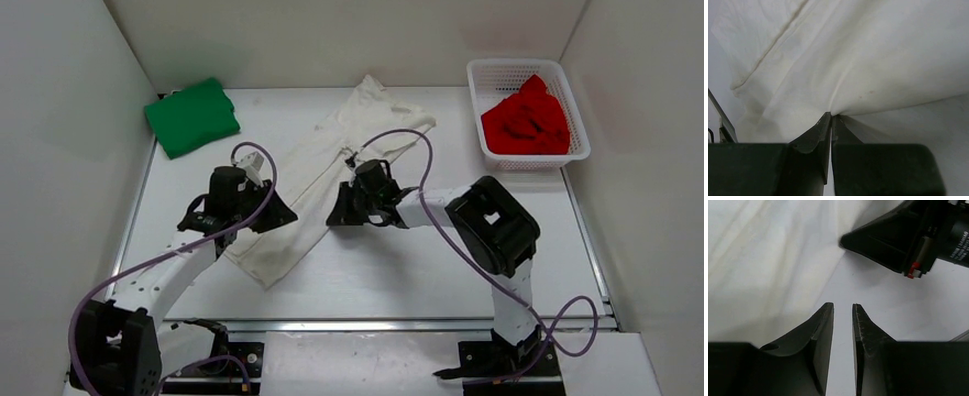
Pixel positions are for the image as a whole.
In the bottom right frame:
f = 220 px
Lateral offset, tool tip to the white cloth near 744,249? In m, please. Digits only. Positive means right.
-0.095
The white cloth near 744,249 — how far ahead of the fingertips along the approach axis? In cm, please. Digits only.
7.1
